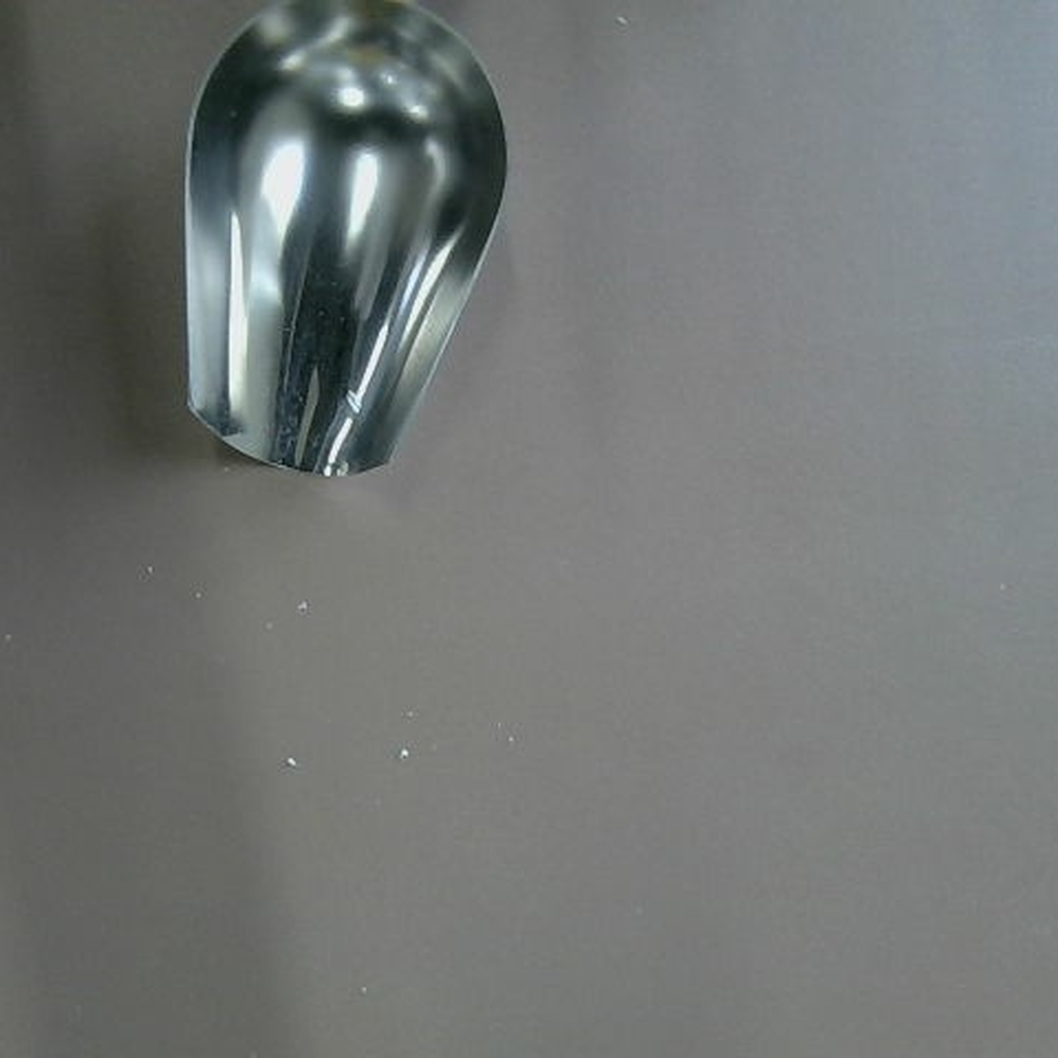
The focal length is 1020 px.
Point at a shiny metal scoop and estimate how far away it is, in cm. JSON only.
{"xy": [349, 155], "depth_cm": 32.1}
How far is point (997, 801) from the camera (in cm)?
37.1
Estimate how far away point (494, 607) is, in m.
0.358
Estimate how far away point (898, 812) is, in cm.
37.0
